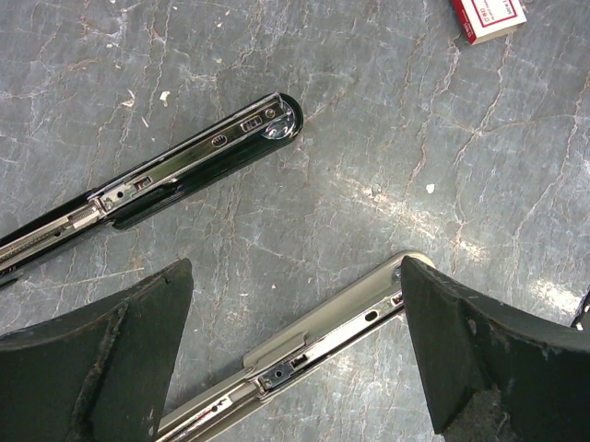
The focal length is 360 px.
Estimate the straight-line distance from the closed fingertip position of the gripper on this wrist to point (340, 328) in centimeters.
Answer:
10.3

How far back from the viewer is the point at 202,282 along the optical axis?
0.256 meters

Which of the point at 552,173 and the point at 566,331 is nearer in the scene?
the point at 566,331

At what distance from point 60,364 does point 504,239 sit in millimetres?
287

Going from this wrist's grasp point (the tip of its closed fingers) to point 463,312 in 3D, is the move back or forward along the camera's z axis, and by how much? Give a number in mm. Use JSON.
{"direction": "back", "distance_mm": 57}

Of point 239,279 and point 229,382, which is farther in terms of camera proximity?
point 239,279

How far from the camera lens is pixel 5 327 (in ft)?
0.809

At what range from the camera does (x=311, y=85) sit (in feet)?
0.859

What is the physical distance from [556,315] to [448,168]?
142 mm

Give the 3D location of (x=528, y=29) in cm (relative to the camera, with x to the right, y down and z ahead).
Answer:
(17.5, -14.8, 27.4)

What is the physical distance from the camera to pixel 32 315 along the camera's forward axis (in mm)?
248

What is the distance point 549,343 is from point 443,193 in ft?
0.721

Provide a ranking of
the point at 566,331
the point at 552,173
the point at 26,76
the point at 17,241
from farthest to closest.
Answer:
the point at 552,173, the point at 26,76, the point at 17,241, the point at 566,331

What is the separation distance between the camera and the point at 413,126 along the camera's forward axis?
268 mm

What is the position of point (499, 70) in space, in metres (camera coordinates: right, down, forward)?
(0.151, -0.115, 0.272)

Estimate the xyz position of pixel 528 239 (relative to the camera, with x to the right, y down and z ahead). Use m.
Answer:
(0.174, 0.014, 0.274)

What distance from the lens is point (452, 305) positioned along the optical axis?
9.9 cm

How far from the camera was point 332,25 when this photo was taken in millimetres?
263

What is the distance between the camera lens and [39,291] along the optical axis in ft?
0.813

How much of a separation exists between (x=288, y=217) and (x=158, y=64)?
142 mm

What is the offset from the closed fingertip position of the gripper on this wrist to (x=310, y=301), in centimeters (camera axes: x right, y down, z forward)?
(0.9, 3.8, 11.3)

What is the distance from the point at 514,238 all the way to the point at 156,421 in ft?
0.880

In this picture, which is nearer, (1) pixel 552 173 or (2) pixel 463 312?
(2) pixel 463 312

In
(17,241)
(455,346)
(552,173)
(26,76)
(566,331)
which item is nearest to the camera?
(566,331)

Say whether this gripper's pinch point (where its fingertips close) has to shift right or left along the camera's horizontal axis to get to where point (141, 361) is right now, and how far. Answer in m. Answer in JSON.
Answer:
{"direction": "left", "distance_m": 0.043}

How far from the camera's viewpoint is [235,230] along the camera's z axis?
0.258 meters

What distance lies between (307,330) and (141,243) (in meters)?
0.131
